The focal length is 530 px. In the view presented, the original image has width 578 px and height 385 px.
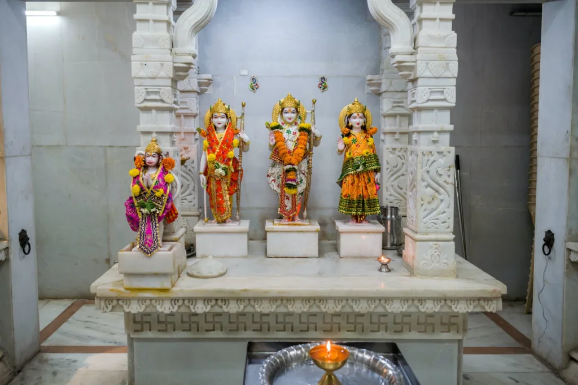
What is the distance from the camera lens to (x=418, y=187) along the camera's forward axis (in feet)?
14.0

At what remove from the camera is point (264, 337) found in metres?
4.24

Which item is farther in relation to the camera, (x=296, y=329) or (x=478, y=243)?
(x=478, y=243)

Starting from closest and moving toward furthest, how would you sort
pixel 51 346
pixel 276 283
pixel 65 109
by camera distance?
pixel 276 283 → pixel 51 346 → pixel 65 109

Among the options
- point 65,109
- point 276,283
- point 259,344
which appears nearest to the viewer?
point 259,344

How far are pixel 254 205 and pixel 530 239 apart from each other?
3357mm

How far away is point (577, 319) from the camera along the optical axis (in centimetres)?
468

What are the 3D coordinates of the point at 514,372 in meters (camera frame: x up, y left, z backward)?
(-1.62, -2.02, -4.76)

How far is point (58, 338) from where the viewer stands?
17.9 feet

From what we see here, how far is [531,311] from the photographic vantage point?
235 inches

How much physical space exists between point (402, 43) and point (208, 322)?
2748 millimetres

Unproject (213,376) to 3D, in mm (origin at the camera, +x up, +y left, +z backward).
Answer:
(-1474, 603, -4242)

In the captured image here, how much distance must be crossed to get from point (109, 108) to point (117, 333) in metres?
2.56

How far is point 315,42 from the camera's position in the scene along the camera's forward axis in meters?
5.86

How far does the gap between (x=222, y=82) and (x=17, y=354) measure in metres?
3.35

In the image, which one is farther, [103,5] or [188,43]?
[103,5]

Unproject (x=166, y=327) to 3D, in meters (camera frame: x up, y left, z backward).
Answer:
(-1.07, 0.98, -4.23)

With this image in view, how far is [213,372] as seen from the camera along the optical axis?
4.25 m

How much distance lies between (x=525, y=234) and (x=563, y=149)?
1.99 m

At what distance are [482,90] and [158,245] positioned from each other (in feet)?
14.0

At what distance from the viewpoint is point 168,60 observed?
4.30m

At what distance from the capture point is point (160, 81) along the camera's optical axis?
4.33 metres
